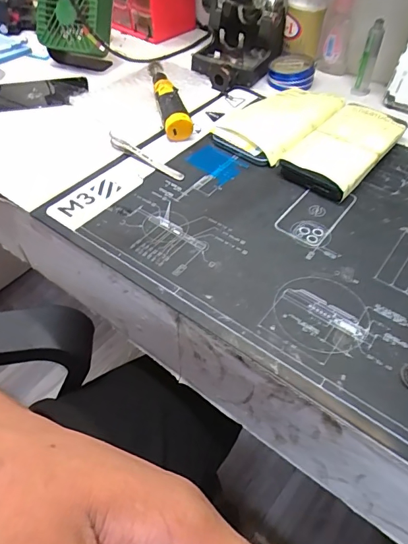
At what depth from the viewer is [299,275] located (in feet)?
1.123

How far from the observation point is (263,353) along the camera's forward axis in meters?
0.294

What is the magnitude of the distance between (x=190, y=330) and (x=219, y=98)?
1.129 ft

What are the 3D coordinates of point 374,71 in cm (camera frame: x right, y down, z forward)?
(22.3, -26.2, 53.4)

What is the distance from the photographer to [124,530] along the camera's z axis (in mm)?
125

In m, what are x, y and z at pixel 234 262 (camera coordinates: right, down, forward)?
(0.026, -0.008, 0.354)

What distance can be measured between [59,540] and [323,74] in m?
0.631

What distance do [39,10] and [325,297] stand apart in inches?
20.66

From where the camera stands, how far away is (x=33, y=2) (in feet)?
2.270

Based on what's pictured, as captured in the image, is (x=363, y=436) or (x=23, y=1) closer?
(x=363, y=436)

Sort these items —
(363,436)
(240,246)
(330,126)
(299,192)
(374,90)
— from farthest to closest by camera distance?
(374,90) > (330,126) > (299,192) > (240,246) > (363,436)

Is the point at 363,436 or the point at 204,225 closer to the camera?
the point at 363,436

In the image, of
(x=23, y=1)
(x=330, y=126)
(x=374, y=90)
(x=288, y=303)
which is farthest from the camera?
(x=23, y=1)

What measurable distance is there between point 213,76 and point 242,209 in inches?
9.48

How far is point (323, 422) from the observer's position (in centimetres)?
28.0

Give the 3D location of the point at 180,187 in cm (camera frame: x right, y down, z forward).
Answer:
(-2.3, -8.5, 41.5)

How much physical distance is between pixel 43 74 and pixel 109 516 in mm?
612

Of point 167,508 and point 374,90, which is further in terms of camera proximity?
point 374,90

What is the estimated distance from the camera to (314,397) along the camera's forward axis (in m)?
0.274

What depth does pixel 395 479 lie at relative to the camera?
26.3cm

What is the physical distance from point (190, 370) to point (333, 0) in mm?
494

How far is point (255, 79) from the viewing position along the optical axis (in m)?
0.551

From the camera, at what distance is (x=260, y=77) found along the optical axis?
1.852 feet
